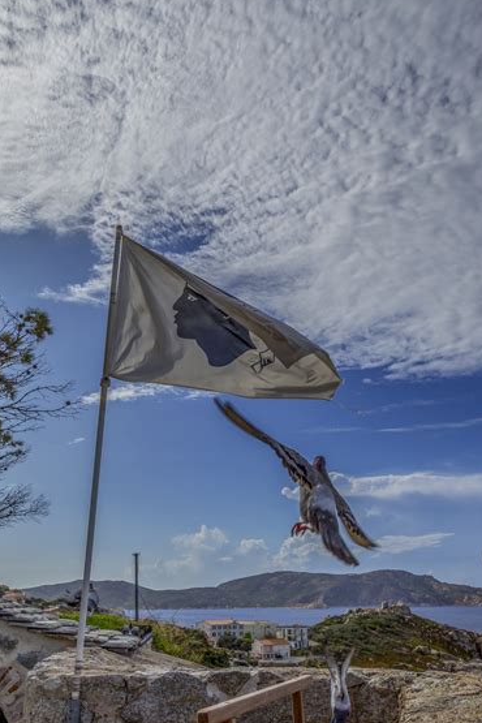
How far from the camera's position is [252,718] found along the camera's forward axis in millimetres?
4110

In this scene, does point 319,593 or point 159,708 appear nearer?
point 159,708

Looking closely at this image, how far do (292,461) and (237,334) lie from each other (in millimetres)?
1446

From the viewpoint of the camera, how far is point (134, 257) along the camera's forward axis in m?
5.10

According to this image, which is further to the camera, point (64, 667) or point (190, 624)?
point (190, 624)

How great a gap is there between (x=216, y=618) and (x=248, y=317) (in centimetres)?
1061

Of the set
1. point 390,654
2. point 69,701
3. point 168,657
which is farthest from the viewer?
point 168,657

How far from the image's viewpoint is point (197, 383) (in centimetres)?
489

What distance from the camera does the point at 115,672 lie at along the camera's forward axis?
13.9 ft

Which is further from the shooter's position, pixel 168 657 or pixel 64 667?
pixel 168 657

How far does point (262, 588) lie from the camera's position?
11.0 meters

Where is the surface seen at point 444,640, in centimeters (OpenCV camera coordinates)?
(206, 281, 721)

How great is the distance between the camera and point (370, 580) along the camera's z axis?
6771 millimetres

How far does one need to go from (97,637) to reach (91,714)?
128 inches

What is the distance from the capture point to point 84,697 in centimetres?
408

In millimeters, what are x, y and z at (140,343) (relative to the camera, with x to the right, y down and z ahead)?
(-719, -131, 4957)

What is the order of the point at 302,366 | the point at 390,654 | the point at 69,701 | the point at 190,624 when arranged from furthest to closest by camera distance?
1. the point at 190,624
2. the point at 390,654
3. the point at 302,366
4. the point at 69,701

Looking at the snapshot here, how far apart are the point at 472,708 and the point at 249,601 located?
7.65 m

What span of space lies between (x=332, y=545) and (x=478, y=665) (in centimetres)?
338

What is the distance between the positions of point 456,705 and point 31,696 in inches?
93.7

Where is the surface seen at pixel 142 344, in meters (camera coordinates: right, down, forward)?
(-0.70, -0.12, 4.96)

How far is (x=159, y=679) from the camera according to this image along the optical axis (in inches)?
165

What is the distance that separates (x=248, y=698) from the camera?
2.36 m
